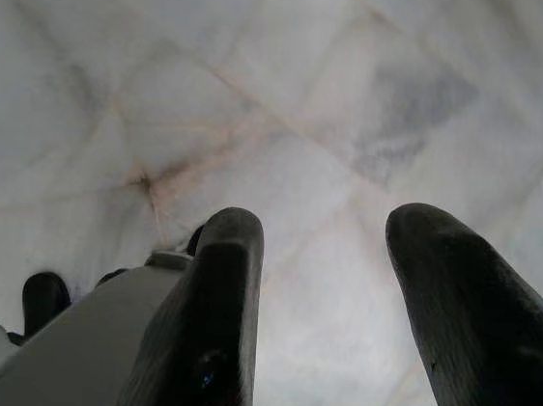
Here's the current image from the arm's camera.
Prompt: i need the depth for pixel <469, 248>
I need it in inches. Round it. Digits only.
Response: 3

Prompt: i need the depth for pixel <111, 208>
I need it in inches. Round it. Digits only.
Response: 25

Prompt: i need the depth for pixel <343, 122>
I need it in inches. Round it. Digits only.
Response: 26

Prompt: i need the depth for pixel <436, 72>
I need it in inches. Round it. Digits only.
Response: 27

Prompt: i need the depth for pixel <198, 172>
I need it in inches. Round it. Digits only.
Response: 26

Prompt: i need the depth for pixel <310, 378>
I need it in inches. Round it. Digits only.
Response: 26

